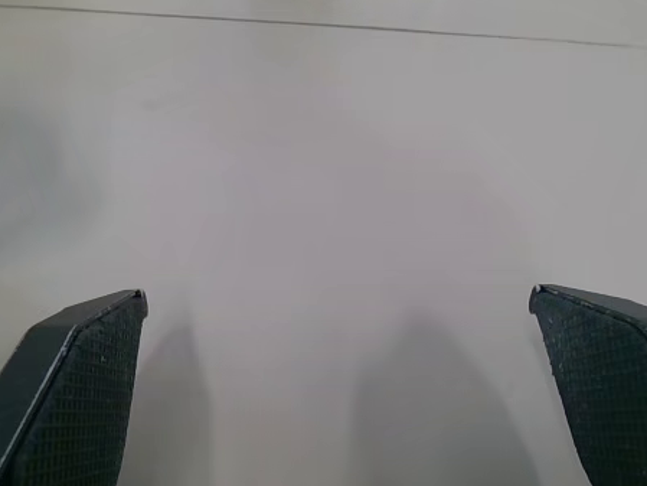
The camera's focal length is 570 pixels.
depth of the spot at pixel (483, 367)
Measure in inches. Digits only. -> 4.6
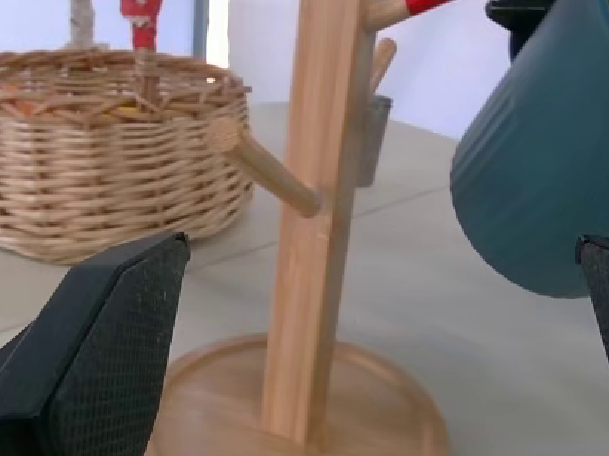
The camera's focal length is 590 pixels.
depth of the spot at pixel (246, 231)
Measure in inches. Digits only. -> 17.5
